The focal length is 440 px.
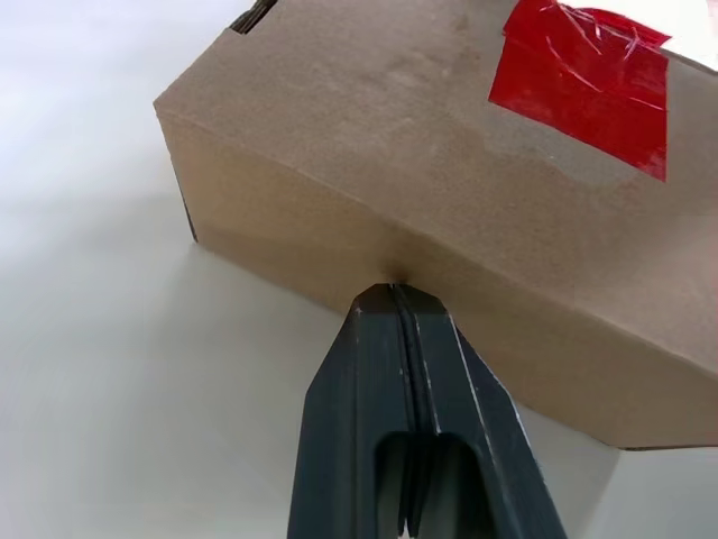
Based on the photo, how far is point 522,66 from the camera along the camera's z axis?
107 mm

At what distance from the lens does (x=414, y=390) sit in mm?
61

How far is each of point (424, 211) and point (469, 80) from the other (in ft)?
0.132

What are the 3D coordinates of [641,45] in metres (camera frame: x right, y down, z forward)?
(0.078, -0.063, 0.121)

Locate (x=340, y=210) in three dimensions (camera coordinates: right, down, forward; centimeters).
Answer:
(-0.4, -1.2, 8.5)

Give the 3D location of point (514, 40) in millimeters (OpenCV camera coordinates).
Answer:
(39, -58, 111)

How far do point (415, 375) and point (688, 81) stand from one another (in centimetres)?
11.8

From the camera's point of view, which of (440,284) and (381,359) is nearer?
(381,359)

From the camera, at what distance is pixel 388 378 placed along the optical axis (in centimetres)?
6.2

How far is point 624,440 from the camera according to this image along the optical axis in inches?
4.51

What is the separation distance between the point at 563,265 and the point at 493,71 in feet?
0.169

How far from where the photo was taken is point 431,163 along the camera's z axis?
88mm

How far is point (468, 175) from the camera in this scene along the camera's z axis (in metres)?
0.089

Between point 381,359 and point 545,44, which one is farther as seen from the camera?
point 545,44

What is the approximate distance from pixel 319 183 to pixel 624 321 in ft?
0.199

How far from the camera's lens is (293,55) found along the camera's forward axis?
95mm

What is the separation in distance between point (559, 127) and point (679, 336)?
2.01 inches

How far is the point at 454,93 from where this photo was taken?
0.099m

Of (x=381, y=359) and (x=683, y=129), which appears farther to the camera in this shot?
(x=683, y=129)

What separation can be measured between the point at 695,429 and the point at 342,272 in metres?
0.082

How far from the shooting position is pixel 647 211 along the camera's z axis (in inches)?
3.70
